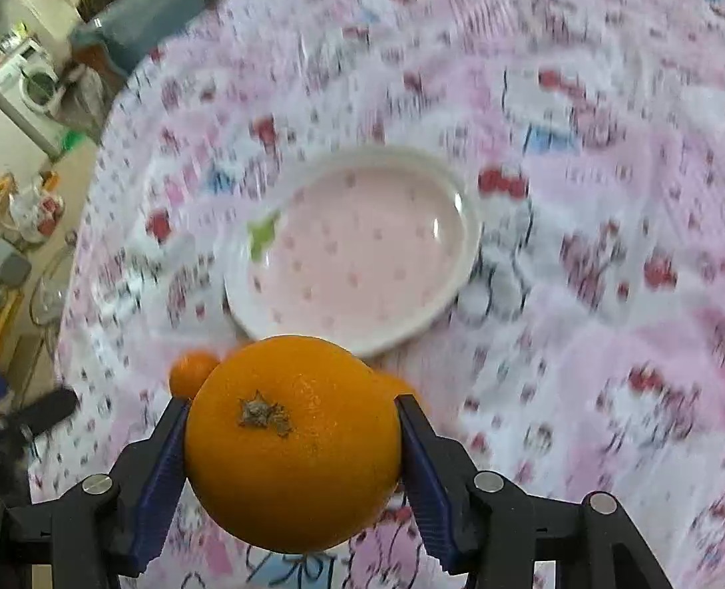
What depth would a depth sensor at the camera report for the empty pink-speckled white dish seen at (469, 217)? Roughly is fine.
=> Somewhere near 285 mm.
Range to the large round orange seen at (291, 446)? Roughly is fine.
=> Depth: 85 mm.
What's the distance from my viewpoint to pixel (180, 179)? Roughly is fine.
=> Close to 418 mm.
